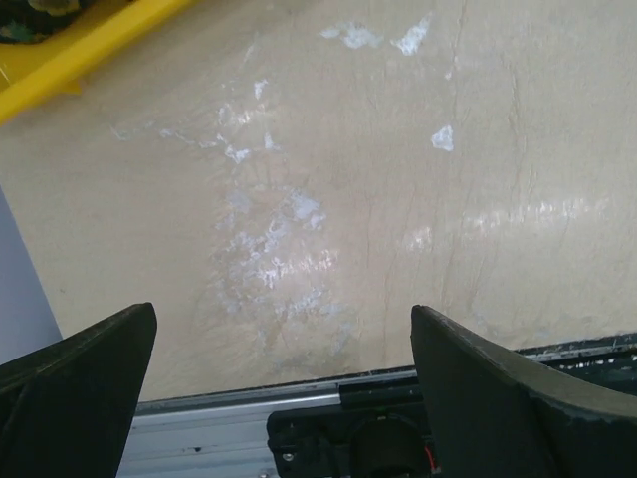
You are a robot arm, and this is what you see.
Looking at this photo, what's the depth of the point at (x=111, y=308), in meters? 0.357
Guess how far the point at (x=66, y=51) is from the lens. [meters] 0.232
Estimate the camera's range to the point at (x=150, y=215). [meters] 0.330
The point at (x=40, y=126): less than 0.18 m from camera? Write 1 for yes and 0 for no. 0
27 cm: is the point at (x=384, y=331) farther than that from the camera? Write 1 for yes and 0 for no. 1
